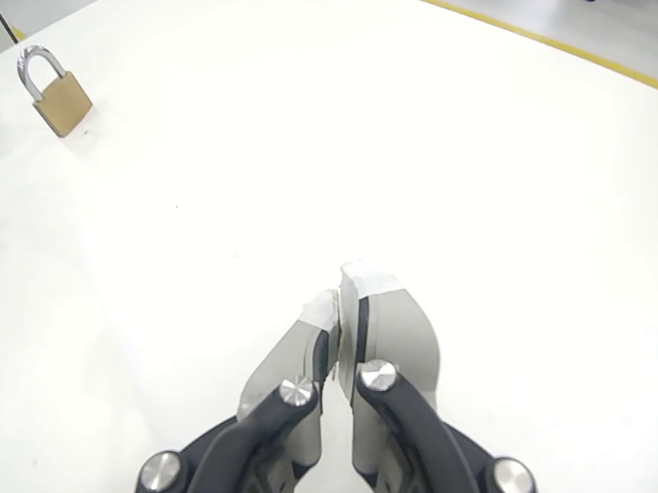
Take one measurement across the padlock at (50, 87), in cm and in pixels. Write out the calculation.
Actual size: about 4.1 cm
Opposite edges: (32, 102), (72, 72)
Size in the image = sqrt((72 - 32)^2 + (102 - 72)^2) = 50 px
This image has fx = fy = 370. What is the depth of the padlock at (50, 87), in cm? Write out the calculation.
Depth = focal length * actual size / size in the image = 370 * 4.1 / 50 = 30.3 cm
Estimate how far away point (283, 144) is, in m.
0.280
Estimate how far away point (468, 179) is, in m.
0.255
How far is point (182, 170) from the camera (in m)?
0.272
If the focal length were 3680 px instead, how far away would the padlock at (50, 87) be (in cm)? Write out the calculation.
Depth = focal length * actual size / size in the image = 3680 * 4.1 / 50 = 301.8 cm
